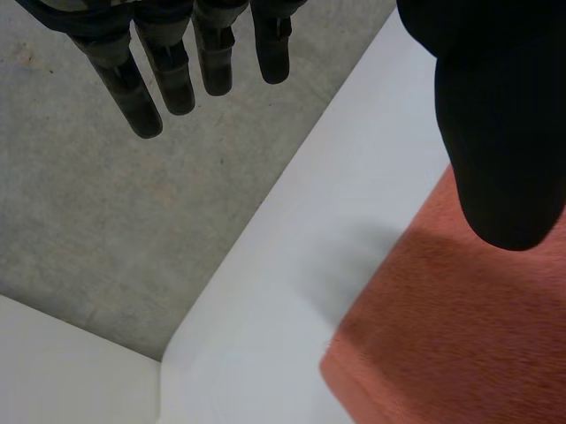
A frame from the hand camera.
(1) How far is the spot at (x=190, y=158) from where the picture was taken (m)? Just the number.
Solution: 0.579
(2) How far is the spot at (x=497, y=388) from where the picture was taken (m)? Just the number.
Solution: 0.153
(3) How far is the spot at (x=350, y=124) from where the picture was taken (m)? Just the number.
Solution: 0.486
(4) How far is the spot at (x=149, y=299) from where the picture was taken (m)? Just the number.
Solution: 0.600
